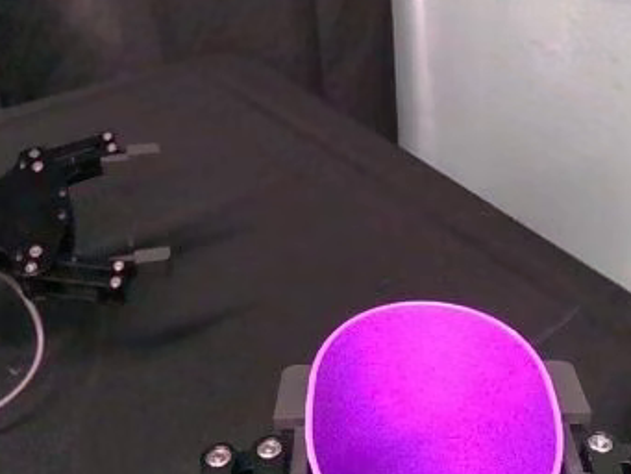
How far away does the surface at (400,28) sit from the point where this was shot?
About 1047 mm

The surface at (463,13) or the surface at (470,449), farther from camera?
The surface at (463,13)

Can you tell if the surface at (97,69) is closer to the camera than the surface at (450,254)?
No

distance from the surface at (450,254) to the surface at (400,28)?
About 605 mm

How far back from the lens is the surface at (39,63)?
About 827 mm

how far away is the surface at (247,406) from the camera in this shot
About 438 mm

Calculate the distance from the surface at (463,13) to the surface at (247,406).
About 684 mm

